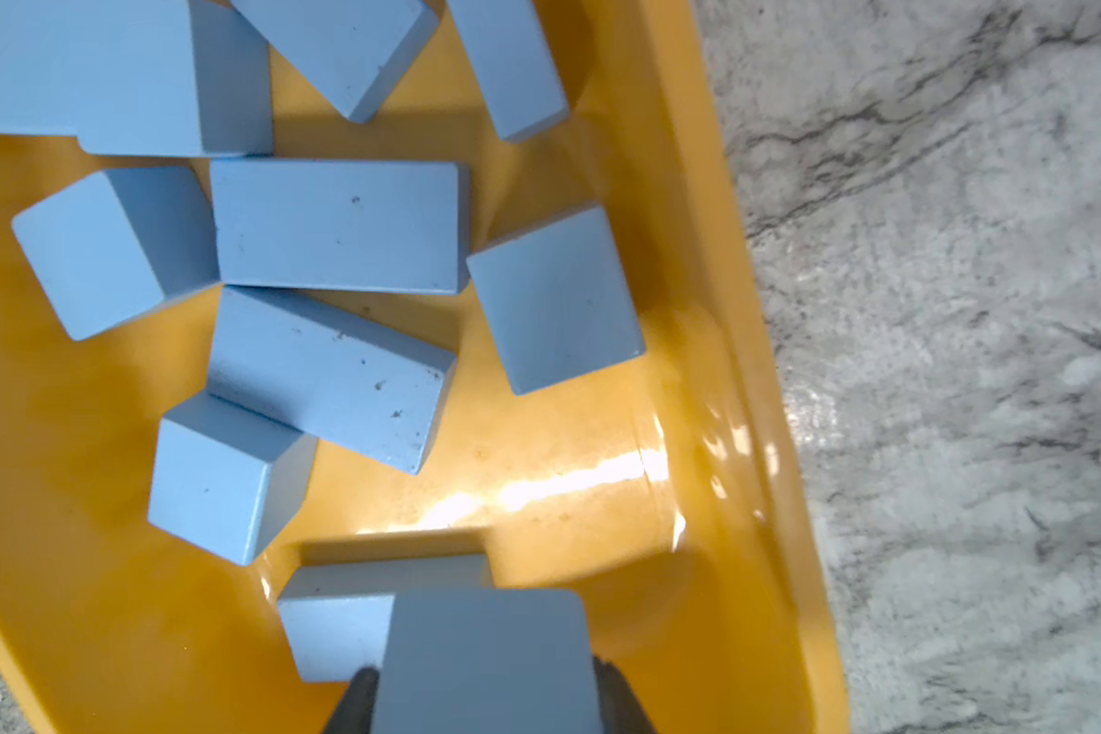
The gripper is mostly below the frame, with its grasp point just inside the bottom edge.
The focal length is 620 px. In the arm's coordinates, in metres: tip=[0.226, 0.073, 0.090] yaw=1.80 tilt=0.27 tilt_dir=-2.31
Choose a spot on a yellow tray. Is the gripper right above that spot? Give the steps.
Yellow tray: pixel (624, 480)
Where the gripper would land: (493, 707)
Gap right in the picture ≈ 0.023 m
Gap up in the picture ≈ 0.002 m
Picture right, in the arm's axes = (cos(yaw), sin(yaw)) = (cos(1.80), sin(1.80)) = (-0.227, 0.974)
Picture up, in the arm's axes = (-sin(yaw), cos(yaw)) = (-0.974, -0.227)
Move = gap right × picture right + gap up × picture up = 0.023 × (-0.227, 0.974) + 0.002 × (-0.974, -0.227) = (-0.007, 0.022) m
New position = tip + move = (0.226, 0.073) + (-0.007, 0.022) = (0.219, 0.095) m
Length of the move = √((-0.007)² + 0.022²) = 0.023 m
Lined up (within 0.02 m)? 0.023 ≥ 0.02, so no
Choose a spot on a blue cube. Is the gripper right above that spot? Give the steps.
Blue cube: pixel (550, 282)
Where the gripper would land: (493, 707)
Gap right in the picture ≈ 0.004 m
Gap up in the picture ≈ 0.056 m
Picture right, in the arm's axes = (cos(yaw), sin(yaw)) = (cos(1.80), sin(1.80)) = (-0.227, 0.974)
Picture up, in the arm's axes = (-sin(yaw), cos(yaw)) = (-0.974, -0.227)
Move = gap right × picture right + gap up × picture up = 0.004 × (-0.227, 0.974) + 0.056 × (-0.974, -0.227) = (-0.055, -0.009) m
New position = tip + move = (0.226, 0.073) + (-0.055, -0.009) = (0.171, 0.064) m
Length of the move = √((-0.055)² + (-0.009)²) = 0.056 m
Lined up (within 0.02 m)? 0.056 ≥ 0.02, so no
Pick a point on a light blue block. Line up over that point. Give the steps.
Light blue block: pixel (318, 224)
Where the gripper would land: (493, 707)
Gap right in the picture ≈ -0.051 m
Gap up in the picture ≈ 0.065 m
Picture right, in the arm's axes = (cos(yaw), sin(yaw)) = (cos(1.80), sin(1.80)) = (-0.227, 0.974)
Picture up, in the arm's axes = (-sin(yaw), cos(yaw)) = (-0.974, -0.227)
Move = gap right × picture right + gap up × picture up = -0.051 × (-0.227, 0.974) + 0.065 × (-0.974, -0.227) = (-0.052, -0.064) m
New position = tip + move = (0.226, 0.073) + (-0.052, -0.064) = (0.174, 0.009) m
Length of the move = √((-0.052)² + (-0.064)²) = 0.082 m
Already lined up (within 0.02 m)? 0.082 ≥ 0.02, so no
